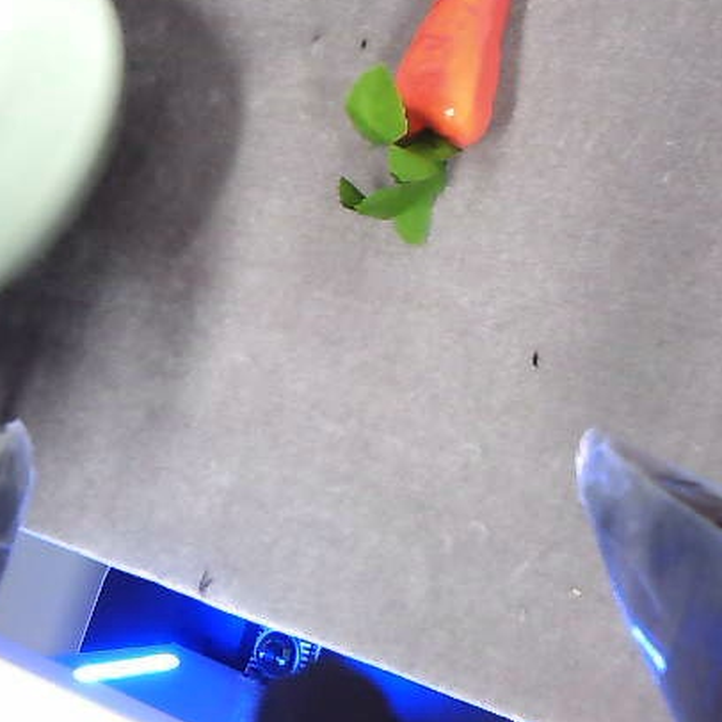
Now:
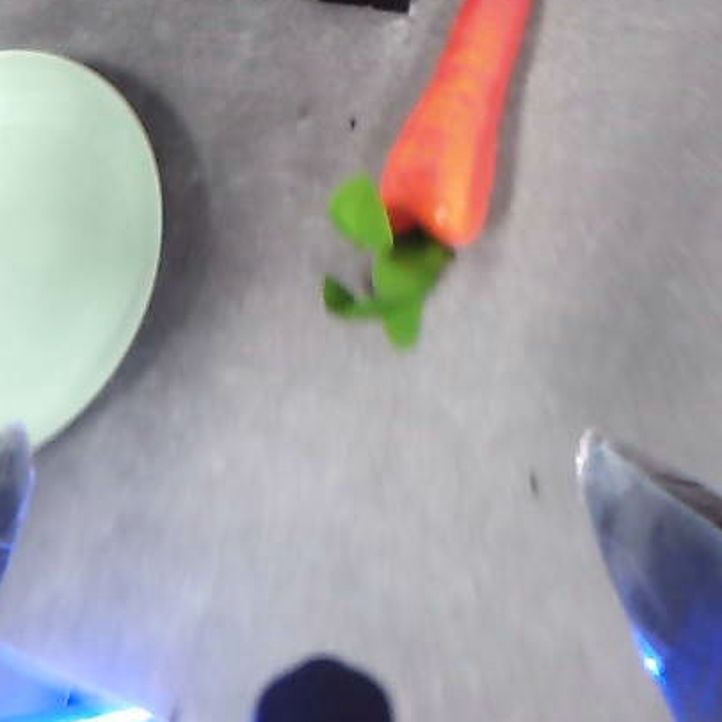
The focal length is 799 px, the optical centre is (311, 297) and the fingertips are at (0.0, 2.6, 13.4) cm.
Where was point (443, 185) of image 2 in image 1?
[451, 88]
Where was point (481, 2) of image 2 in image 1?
out of view
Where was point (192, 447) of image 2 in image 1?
[217, 344]
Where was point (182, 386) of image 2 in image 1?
[206, 289]
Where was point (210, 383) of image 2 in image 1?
[233, 285]
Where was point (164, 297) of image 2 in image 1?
[187, 209]
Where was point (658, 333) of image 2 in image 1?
[650, 219]
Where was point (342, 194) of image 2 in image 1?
[356, 87]
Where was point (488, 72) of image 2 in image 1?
out of view
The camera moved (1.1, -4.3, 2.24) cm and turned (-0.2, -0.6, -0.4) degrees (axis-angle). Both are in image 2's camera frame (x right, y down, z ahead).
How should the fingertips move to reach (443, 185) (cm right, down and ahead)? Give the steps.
Same point in image 1: (451, 88)
Lens distortion: small
With the camera's turn undone = (451, 88) rotated by (0.2, 0.6, 0.4) degrees = (461, 86)
Disparity in y = 86 - 185 = -99 px
Pixels from centre = 86 - 297 = -211 px
Depth = (focal length * move down - pixels from centre * move ahead) / disparity = (799 * (-4.3) - (-211) * 2.24) / (-99) = (-3435.7 - (-472.64)) / (-99) = -2963.06 / (-99) = 29.9 cm
Right of the camera = (x - centre x) * depth / focal length = (443 - 311) * 29.9 / 799 = 4.9 cm
Down from the camera = (y - centre y) * depth / focal length = (185 - 297) * 29.9 / 799 = -4.2 cm
Offset = (right, down, depth) - fingertips = (4.9, -4.2, 29.9) - (0.0, 2.6, 13.4) = (4.9, -6.8, 16.5) cm
Would the fingertips close on that exact spot? no
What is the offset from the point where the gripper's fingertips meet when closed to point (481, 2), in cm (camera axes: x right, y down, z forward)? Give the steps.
Same point in image 1: out of view, so can't triangulate
Estimated depth: about 31.8 cm
Right of the camera = (x - centre x) * depth / focal length = (481 - 311) * 31.8 / 799 = 6.8 cm
Down from the camera = (y - centre y) * depth / focal length = (2 - 297) * 31.8 / 799 = -11.7 cm
Offset = (right, down, depth) - fingertips = (6.8, -11.7, 31.8) - (0.0, 2.6, 13.4) = (6.8, -14.3, 18.4) cm
Would the fingertips close on that exact spot? no
